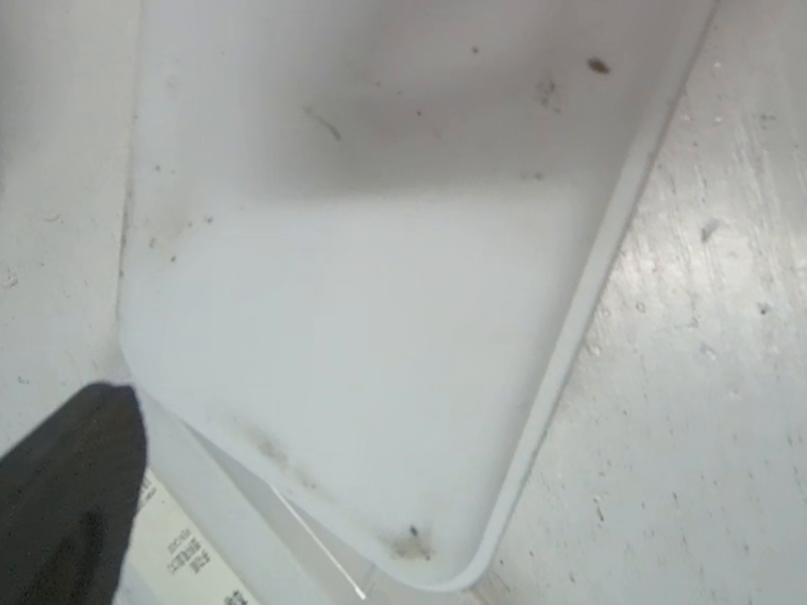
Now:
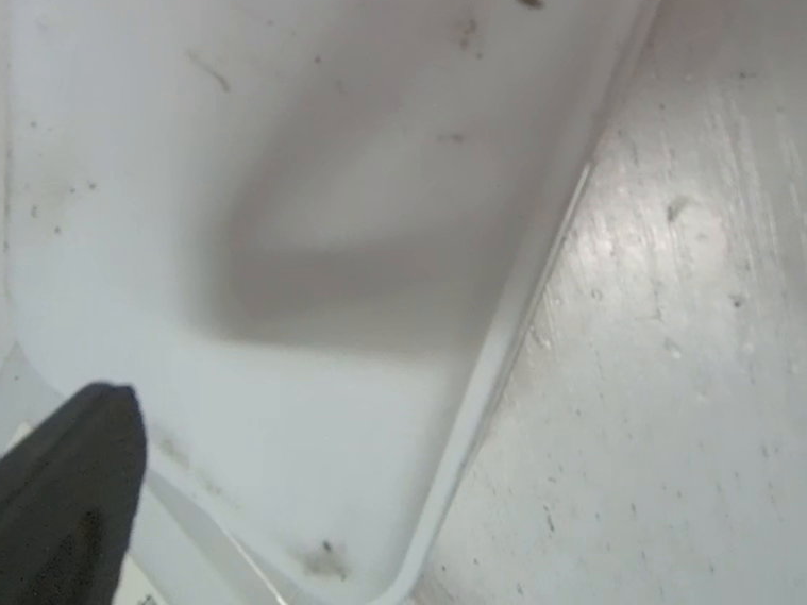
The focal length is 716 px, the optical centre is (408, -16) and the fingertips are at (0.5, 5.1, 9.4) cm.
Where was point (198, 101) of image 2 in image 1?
[312, 146]
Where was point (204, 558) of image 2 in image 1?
[289, 553]
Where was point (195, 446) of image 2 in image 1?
[292, 444]
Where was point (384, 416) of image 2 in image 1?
[459, 415]
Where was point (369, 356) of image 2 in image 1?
[447, 363]
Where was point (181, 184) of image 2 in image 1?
[282, 215]
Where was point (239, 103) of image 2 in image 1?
[348, 148]
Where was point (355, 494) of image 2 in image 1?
[439, 480]
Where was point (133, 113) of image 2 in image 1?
[241, 154]
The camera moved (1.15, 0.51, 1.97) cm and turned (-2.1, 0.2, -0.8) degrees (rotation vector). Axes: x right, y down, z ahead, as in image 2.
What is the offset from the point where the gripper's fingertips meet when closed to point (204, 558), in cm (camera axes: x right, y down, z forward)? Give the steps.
In image 1: (289, 553)
Lens distortion: small
Without the rotation = (289, 553) rotated by (2.1, -0.2, 0.8) degrees = (282, 510)
Disparity in x = 282 - 204 = 78 px
Pixels from centre = 282 - 408 = -126 px
Depth = (focal length * move right - pixels from centre * move ahead) / disparity = (716 * 1.15 - (-126) * 1.97) / 78 = (823.4 - (-248.22)) / 78 = 1071.62 / 78 = 13.7 cm
Right of the camera ≈ -4.0 cm
Down from the camera ≈ 10.3 cm
Offset = (right, down, depth) - fingertips = (-4.0, 10.3, 13.7) - (0.5, 5.1, 9.4) = (-4.5, 5.2, 4.3) cm
Is that point where the fingertips would close? no
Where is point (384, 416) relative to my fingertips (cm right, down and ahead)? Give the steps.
In image 1: (459, 415)
Lens distortion: small
Without the rotation = (459, 415) rotated by (2.1, -0.2, 0.8) degrees = (450, 381)
Disparity in x = 450 - 384 = 66 px
Pixels from centre = 450 - 408 = 42 px
Depth = (focal length * move right - pixels from centre * move ahead) / disparity = (716 * 1.15 - 42 * 1.97) / 66 = (823.4 - 82.74) / 66 = 740.66 / 66 = 11.2 cm
Right of the camera ≈ -0.4 cm
Down from the camera ≈ 6.3 cm
Offset = (right, down, depth) - fingertips = (-0.4, 6.3, 11.2) - (0.5, 5.1, 9.4) = (-0.9, 1.2, 1.8) cm
Is that point where the fingertips would close? no
